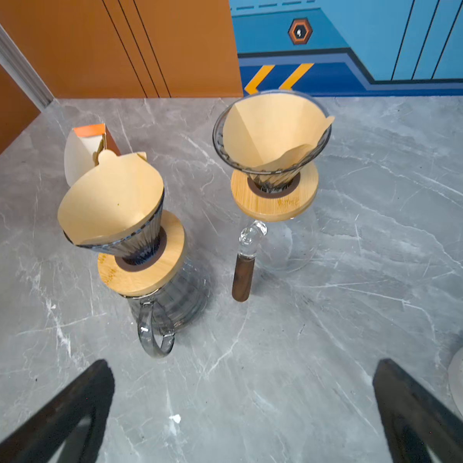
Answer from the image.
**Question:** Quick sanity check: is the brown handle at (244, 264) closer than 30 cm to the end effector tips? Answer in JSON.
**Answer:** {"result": true}

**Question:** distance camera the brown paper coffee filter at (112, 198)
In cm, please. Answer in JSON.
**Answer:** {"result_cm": 27.5}

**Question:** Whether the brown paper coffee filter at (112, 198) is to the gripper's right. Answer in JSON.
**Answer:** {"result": false}

